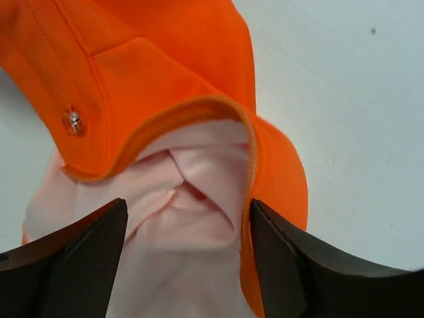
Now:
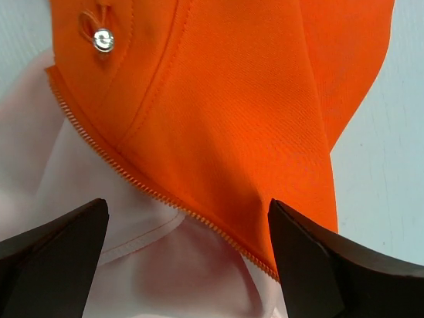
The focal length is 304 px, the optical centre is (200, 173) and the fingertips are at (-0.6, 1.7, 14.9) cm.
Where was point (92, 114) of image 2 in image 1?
[86, 168]
